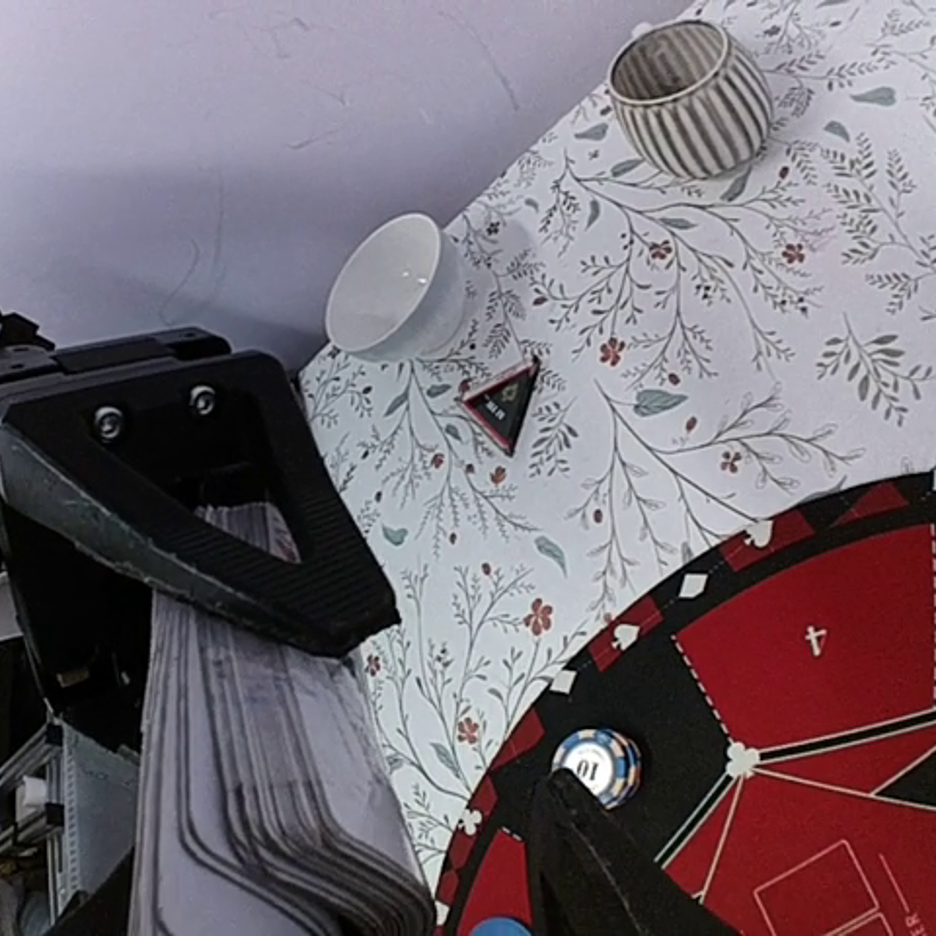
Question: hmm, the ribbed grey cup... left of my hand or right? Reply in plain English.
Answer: For the ribbed grey cup, it's right.

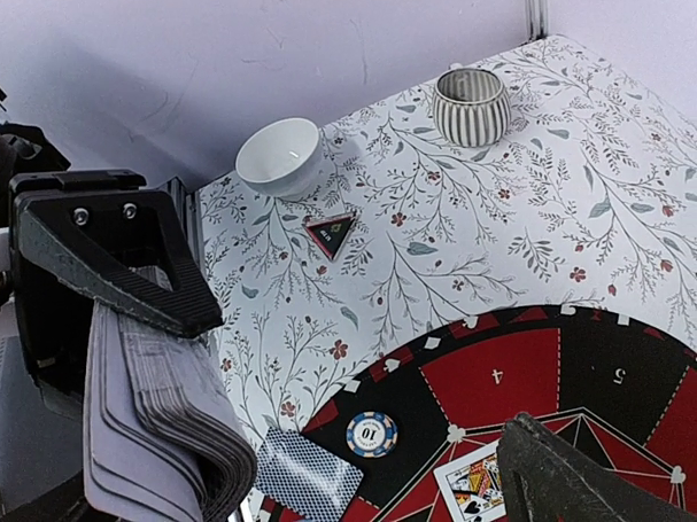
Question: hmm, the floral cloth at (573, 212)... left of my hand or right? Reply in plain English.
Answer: For the floral cloth, it's right.

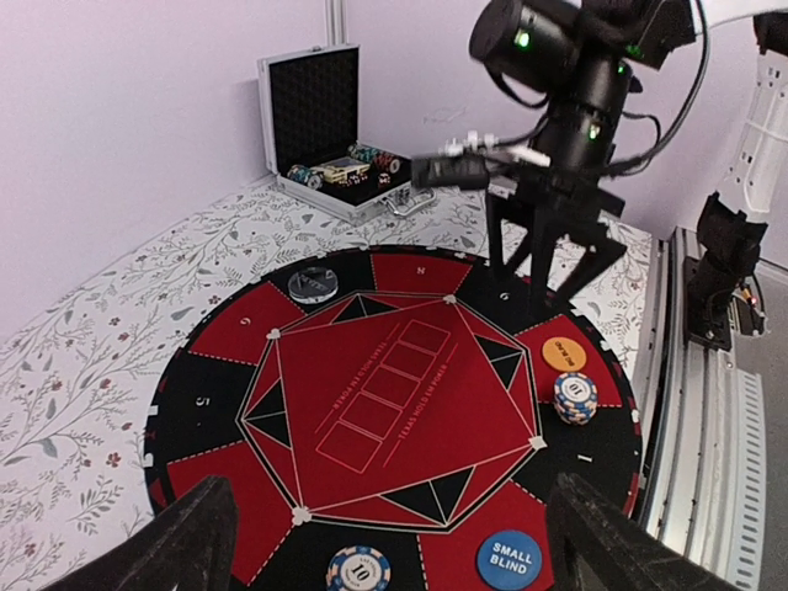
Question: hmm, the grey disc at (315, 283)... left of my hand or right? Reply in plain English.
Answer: For the grey disc at (315, 283), it's left.

